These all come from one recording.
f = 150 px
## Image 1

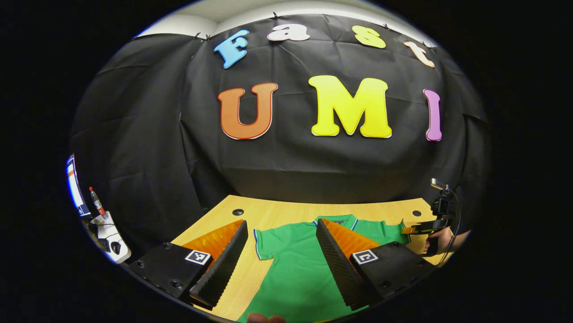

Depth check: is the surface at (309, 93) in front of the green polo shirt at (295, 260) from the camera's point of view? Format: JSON {"result": false}
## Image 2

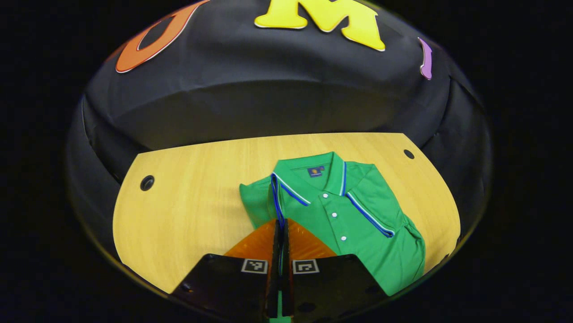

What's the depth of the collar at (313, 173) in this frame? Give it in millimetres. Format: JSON {"result_mm": 282}
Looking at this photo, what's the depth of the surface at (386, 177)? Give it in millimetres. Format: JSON {"result_mm": 289}
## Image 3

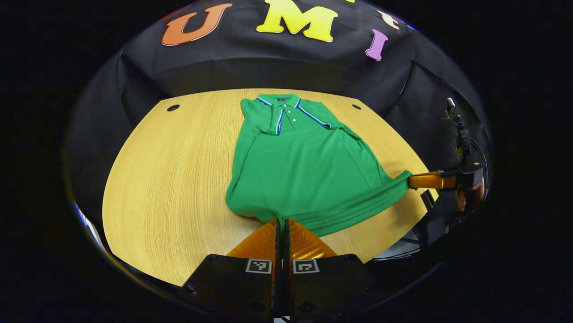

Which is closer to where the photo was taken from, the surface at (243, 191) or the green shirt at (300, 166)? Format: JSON {"result": "surface at (243, 191)"}
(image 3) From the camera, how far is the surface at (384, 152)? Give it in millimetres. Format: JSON {"result_mm": 366}
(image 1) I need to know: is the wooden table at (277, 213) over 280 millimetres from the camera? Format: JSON {"result": true}
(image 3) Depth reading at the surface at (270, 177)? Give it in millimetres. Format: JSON {"result_mm": 244}
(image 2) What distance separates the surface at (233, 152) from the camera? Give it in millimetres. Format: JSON {"result_mm": 325}
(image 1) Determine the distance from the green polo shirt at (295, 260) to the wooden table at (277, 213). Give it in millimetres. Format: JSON {"result_mm": 273}
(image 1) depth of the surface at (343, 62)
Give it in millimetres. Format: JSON {"result_mm": 441}
